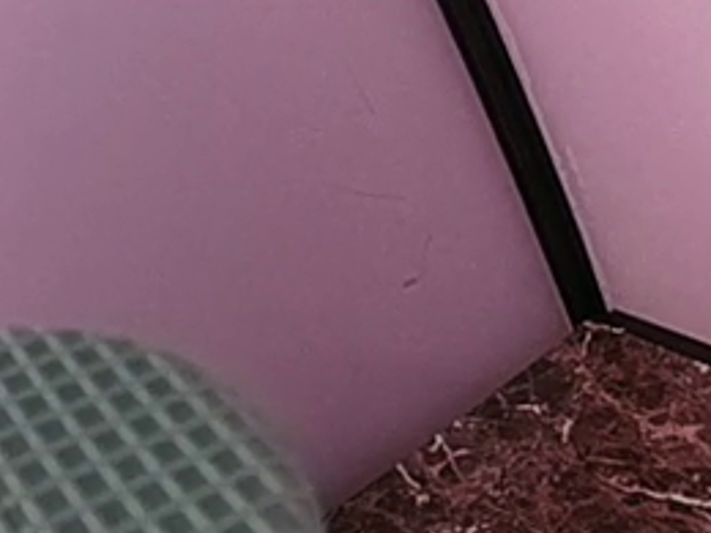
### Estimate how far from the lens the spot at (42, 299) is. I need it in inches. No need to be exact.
27

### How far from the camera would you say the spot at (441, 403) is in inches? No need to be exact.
34

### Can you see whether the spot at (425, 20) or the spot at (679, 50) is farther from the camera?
spot at (425, 20)

